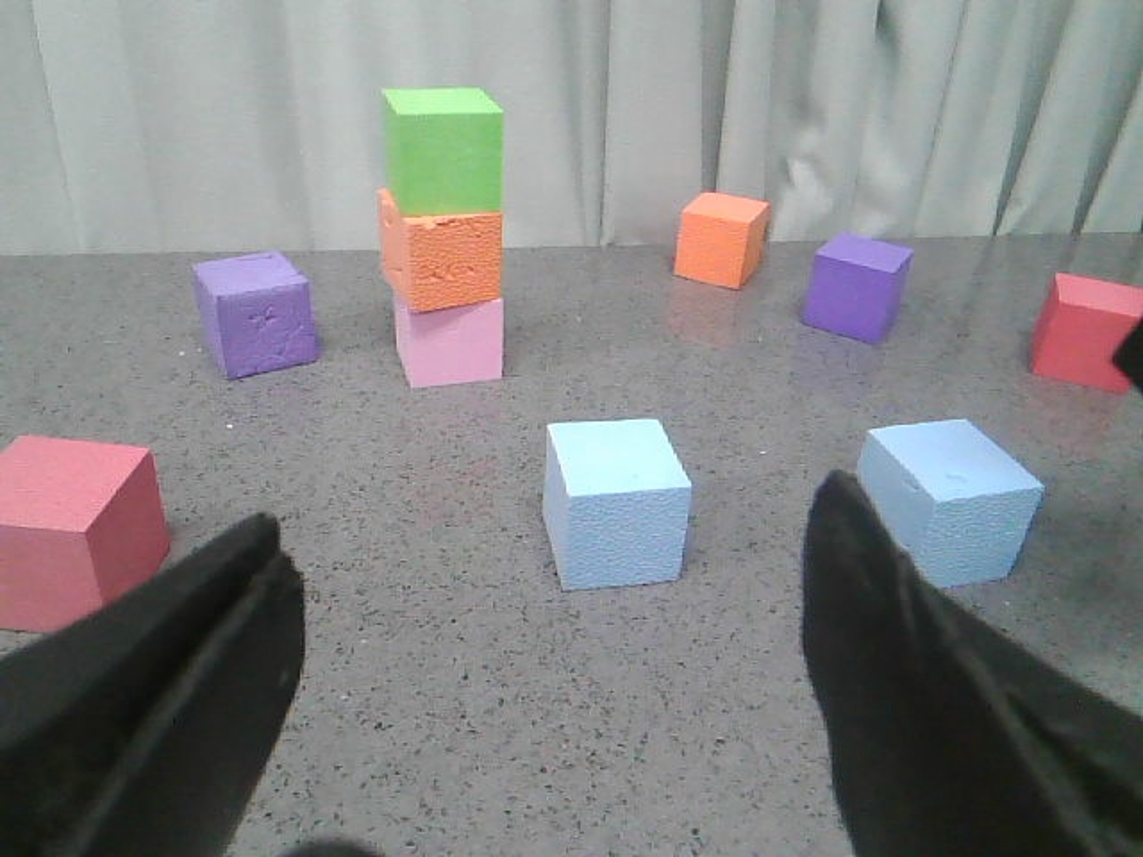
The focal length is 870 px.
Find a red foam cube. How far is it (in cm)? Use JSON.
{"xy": [1090, 316], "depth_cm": 61.5}
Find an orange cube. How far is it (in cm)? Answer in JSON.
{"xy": [724, 227], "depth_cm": 72.6}
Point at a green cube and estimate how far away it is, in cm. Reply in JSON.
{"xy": [442, 133], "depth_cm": 49.7}
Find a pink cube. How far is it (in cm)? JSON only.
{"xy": [447, 347], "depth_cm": 56.9}
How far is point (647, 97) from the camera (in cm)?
74.7
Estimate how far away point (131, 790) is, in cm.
7.1
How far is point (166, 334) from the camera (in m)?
0.620
